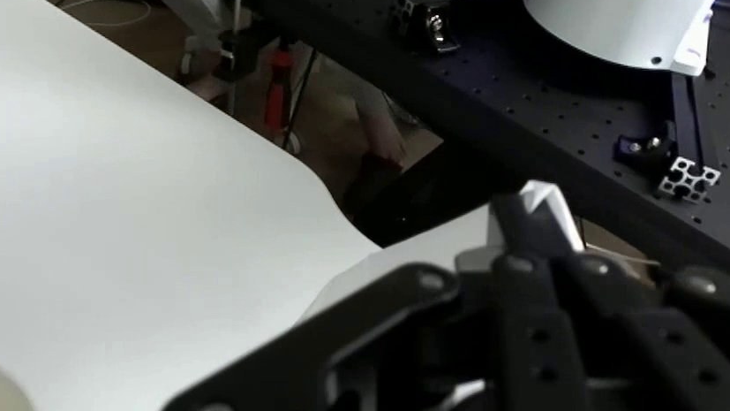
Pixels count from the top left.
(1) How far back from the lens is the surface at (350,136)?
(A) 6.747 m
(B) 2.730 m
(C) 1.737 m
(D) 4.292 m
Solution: (C)
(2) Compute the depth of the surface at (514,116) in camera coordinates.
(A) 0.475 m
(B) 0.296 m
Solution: (A)
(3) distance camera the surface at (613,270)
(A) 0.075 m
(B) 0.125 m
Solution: (B)
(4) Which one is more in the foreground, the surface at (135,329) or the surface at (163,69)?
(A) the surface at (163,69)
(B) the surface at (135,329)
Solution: (B)
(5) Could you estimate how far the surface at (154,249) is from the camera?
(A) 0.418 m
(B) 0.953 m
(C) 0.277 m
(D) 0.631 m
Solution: (A)
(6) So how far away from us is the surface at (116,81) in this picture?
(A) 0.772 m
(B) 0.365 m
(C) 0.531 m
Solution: (C)
